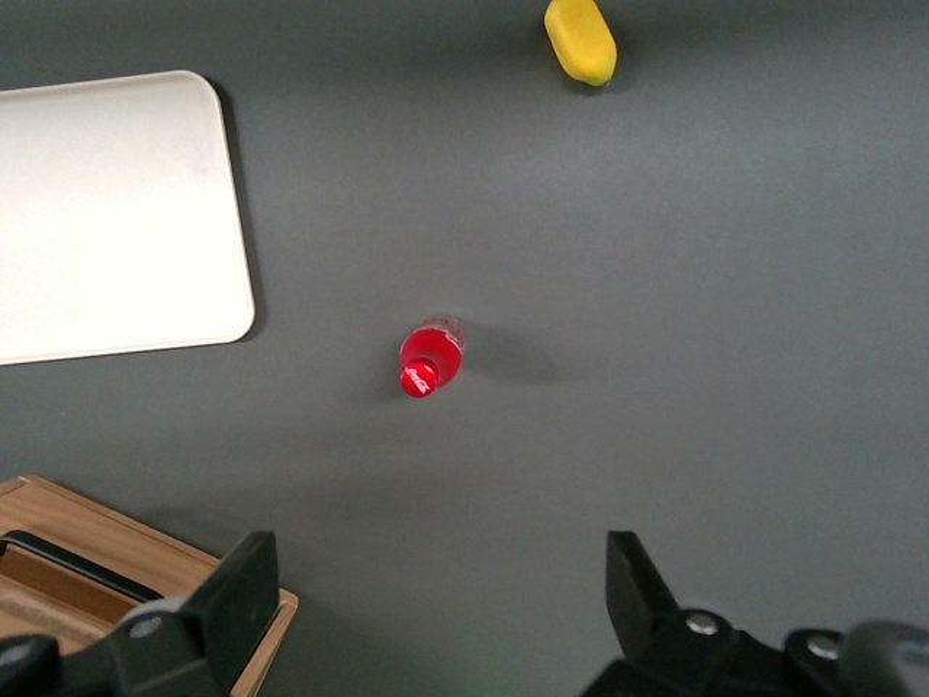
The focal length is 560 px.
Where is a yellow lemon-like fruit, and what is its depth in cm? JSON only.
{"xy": [581, 39], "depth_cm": 50.6}
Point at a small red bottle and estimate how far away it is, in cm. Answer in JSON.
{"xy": [430, 357], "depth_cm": 43.2}
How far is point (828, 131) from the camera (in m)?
0.555
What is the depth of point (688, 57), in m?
0.545
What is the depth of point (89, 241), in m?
0.584
